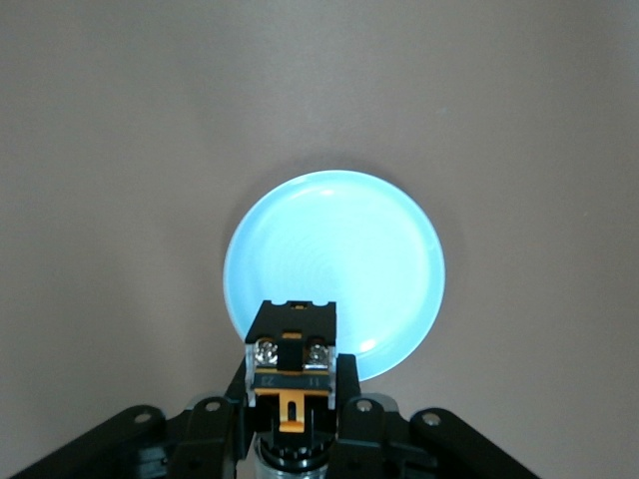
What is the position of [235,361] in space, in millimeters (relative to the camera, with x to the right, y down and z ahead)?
(-81, 109, 355)

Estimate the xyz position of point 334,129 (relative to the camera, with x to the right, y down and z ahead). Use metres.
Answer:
(0.011, -0.099, 0.333)

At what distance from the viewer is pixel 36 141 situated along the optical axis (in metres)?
0.32

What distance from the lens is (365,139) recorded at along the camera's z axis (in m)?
0.34

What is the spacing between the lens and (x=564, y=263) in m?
0.36

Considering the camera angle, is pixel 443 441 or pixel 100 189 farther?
pixel 100 189

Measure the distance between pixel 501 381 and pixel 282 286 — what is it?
0.23 m

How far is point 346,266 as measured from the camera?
34.3cm

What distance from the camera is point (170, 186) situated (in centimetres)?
33.2

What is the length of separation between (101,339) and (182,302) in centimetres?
8.1

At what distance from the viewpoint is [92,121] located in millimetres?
321

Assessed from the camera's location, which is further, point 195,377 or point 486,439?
point 195,377

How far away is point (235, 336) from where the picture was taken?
0.35 m

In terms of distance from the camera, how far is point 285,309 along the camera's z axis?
13.8 cm

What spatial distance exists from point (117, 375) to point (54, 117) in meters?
0.23

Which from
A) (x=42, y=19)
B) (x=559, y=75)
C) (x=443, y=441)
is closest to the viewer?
(x=443, y=441)

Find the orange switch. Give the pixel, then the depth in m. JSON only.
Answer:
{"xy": [291, 367], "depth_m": 0.120}

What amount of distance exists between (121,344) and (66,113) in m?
0.20
